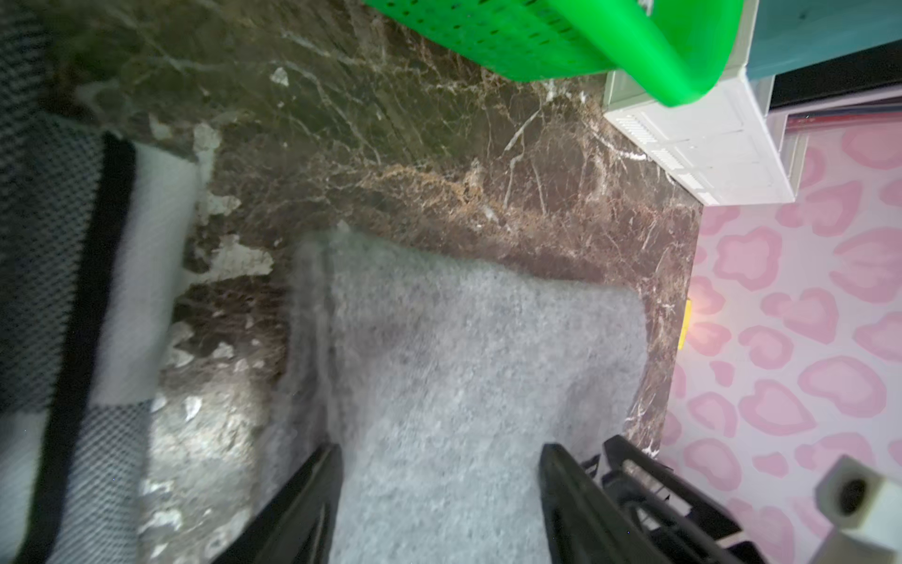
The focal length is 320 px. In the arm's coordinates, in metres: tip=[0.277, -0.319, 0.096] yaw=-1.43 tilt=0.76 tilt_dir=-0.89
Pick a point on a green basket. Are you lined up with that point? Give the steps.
Green basket: at (533, 40)
Going straight down, the gripper lands at: (338, 373)
Gap right in the picture ≈ 0.068 m
Gap up in the picture ≈ 0.143 m
Picture right, in the arm's axes = (cos(yaw), sin(yaw)) = (cos(-1.43), sin(-1.43)) = (0.140, -0.990)
Picture up, in the arm's axes = (-sin(yaw), cos(yaw)) = (0.990, 0.140)
Move = gap right × picture right + gap up × picture up = 0.068 × (0.140, -0.990) + 0.143 × (0.990, 0.140) = (0.151, -0.047) m
Goal = tip + move = (0.277, -0.319) + (0.151, -0.047) = (0.428, -0.366) m
Distance to move = √(0.151² + (-0.047)²) = 0.158 m
Lined up (within 0.02 m)? 0.158 ≥ 0.02, so no
